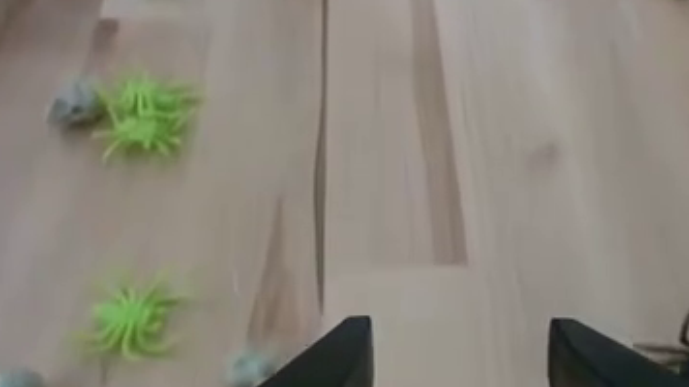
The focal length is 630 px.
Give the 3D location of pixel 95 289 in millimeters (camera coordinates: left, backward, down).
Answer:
(69, -182, 27)

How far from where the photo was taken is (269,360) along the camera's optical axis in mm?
163

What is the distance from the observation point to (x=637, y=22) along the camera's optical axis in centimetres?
25.8

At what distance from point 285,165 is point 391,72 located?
0.06m

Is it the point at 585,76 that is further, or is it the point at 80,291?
the point at 585,76

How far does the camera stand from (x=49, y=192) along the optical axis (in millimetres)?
202

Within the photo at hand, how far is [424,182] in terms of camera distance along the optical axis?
0.20m

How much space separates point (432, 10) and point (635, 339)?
154 millimetres

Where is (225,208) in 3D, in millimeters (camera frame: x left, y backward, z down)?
(36, -199, 5)

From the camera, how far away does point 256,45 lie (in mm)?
244

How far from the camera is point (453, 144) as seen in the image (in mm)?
216

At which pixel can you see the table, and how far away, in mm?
[420,136], 218 mm

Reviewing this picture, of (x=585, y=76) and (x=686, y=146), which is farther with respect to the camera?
(x=585, y=76)

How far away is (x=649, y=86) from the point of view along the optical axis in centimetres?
23.4

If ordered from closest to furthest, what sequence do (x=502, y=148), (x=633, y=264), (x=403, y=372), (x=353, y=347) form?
1. (x=353, y=347)
2. (x=403, y=372)
3. (x=633, y=264)
4. (x=502, y=148)

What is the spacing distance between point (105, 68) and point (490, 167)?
0.14 m

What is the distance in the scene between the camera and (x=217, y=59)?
0.24 m

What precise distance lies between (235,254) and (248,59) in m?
0.09
